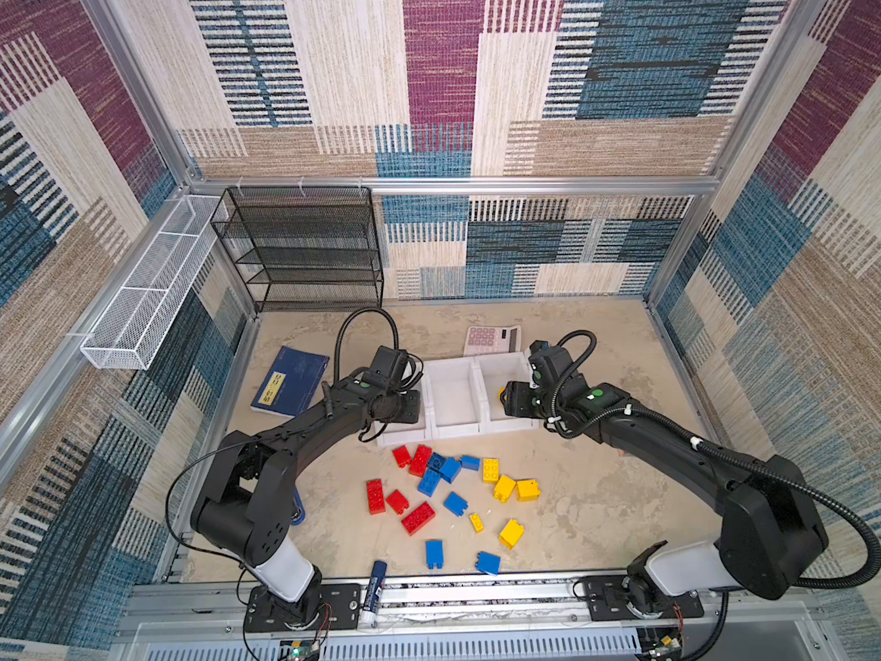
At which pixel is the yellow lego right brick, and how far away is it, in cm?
(527, 490), 85.6 cm
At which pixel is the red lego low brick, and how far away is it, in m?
(423, 513), 0.835 m
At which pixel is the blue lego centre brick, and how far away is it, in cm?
(456, 504), 86.2 cm
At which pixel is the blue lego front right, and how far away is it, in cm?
(486, 562), 79.4 cm
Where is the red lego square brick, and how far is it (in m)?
(402, 456), 0.914 m
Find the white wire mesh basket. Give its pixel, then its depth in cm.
(130, 327), 72.4 cm
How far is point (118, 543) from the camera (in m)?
0.746
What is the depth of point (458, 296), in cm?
125.6
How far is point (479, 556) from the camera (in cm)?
79.6
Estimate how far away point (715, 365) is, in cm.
100.3
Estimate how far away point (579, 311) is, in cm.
120.8
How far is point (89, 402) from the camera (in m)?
0.689
